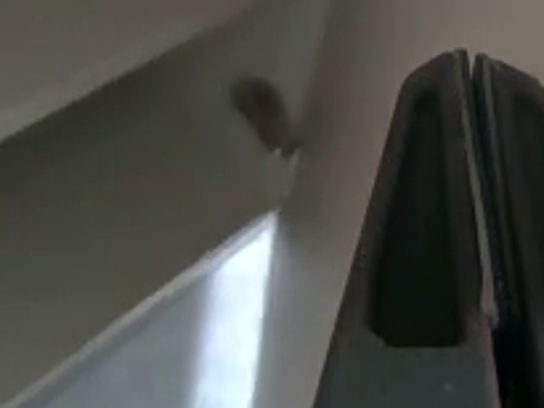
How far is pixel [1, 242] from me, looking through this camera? 26.4 in
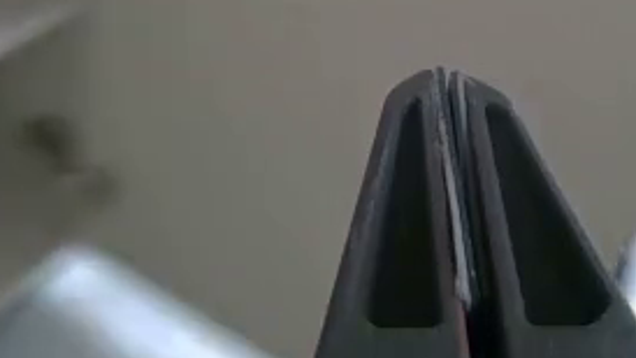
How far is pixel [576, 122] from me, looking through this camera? 17.0 in
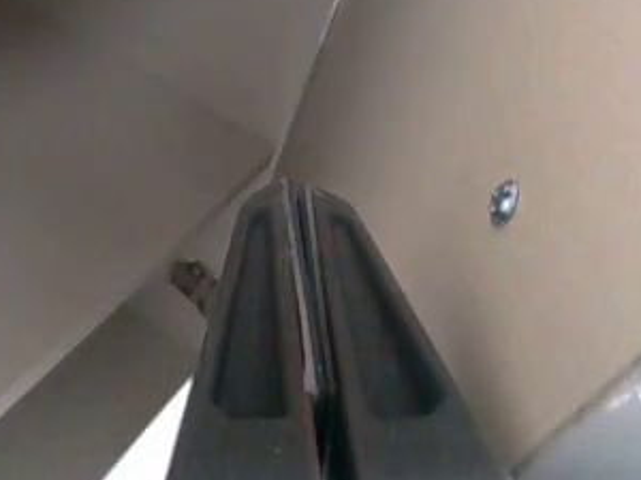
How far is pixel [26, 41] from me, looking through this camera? 20.3 in
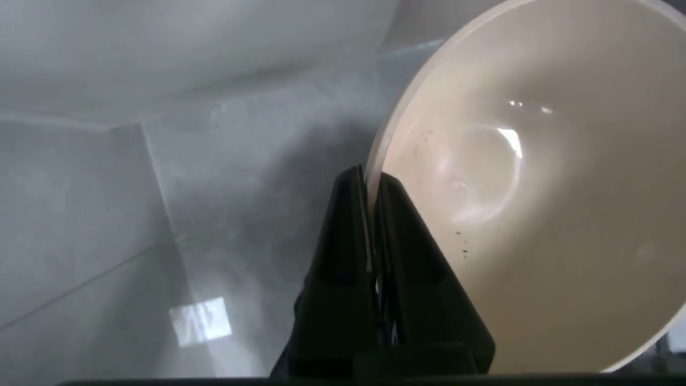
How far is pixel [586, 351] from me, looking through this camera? 6.2 in
